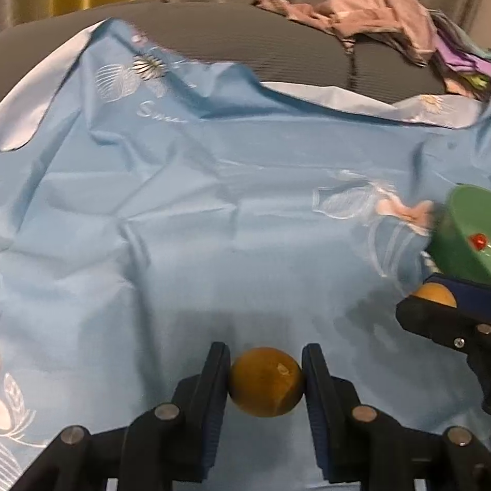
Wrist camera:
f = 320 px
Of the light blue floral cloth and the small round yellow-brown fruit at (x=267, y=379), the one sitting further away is the light blue floral cloth.
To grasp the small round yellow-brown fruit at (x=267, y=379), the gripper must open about 25 millimetres.
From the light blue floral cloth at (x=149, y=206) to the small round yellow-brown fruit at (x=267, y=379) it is 233 millimetres.
